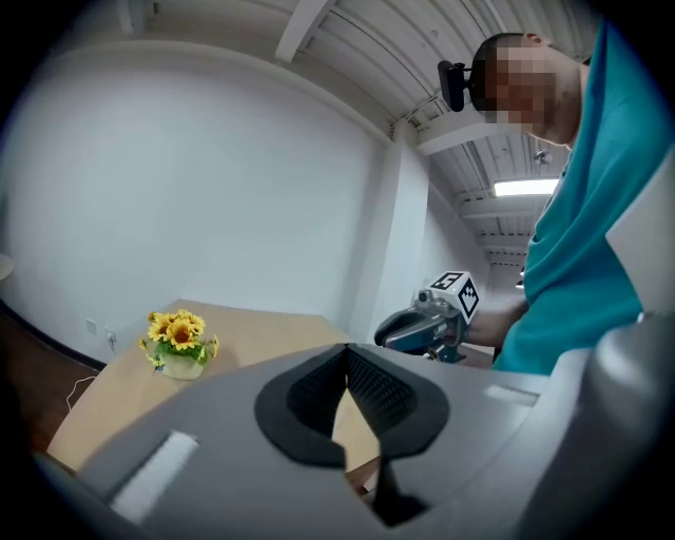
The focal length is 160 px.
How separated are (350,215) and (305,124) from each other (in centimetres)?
84.7

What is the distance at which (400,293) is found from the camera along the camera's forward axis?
138.3 centimetres

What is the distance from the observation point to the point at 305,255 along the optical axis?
1137 millimetres

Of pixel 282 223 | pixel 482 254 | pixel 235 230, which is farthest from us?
pixel 482 254

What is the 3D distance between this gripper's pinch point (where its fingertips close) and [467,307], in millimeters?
223

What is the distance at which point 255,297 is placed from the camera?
0.977 metres

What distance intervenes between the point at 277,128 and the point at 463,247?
3.675 meters

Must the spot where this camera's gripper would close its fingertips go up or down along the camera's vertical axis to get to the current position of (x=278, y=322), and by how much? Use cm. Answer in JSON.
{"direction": "down", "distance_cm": 27.1}

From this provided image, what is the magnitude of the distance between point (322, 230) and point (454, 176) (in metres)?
2.412

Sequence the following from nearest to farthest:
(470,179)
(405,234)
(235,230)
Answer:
(235,230)
(405,234)
(470,179)

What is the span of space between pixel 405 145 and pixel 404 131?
195 mm

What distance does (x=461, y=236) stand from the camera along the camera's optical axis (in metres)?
2.755

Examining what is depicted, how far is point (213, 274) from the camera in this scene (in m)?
0.831

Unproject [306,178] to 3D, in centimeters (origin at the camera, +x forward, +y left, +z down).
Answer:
(107.6, 25.1, -66.1)

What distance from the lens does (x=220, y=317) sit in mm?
695

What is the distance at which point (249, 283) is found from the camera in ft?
3.123

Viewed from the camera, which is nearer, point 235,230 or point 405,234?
point 235,230

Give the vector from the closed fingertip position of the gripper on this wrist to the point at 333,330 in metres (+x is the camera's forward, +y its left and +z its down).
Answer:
(0.859, 0.050, 0.345)

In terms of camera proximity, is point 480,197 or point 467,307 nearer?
point 467,307

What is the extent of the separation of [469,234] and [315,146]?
12.394 feet

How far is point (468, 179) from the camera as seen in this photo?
1930mm

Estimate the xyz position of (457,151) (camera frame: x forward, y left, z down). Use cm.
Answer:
(152.7, -153.0, -153.2)

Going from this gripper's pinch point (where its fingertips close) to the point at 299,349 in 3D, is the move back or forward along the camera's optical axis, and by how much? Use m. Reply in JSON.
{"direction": "forward", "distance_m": 0.526}

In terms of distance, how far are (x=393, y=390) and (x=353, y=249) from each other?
131.9 cm

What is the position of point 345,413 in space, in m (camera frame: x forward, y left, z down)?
(0.351, -0.014, 0.407)

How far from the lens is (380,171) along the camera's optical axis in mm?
1447

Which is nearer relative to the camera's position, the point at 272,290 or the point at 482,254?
the point at 272,290
